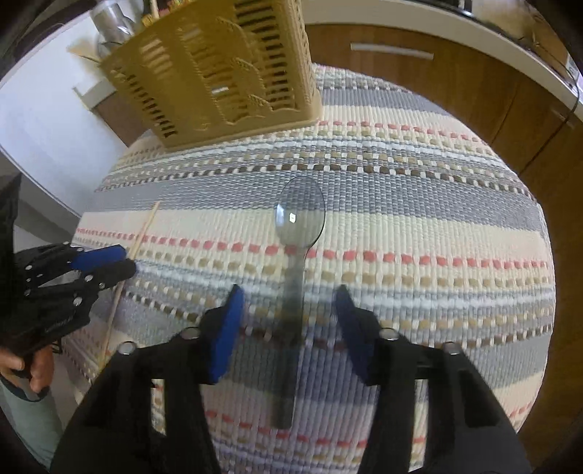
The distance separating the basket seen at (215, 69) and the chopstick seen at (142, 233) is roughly 6 in.
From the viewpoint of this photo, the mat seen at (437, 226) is 5 in away.
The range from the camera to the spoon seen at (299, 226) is 6 in.
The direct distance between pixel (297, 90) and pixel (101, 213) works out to 11 in.
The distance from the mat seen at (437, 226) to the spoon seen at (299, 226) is 4 in.
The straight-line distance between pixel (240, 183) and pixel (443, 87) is 16 in.
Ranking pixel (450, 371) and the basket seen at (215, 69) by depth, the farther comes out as the basket seen at (215, 69).
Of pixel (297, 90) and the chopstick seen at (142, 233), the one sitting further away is the chopstick seen at (142, 233).
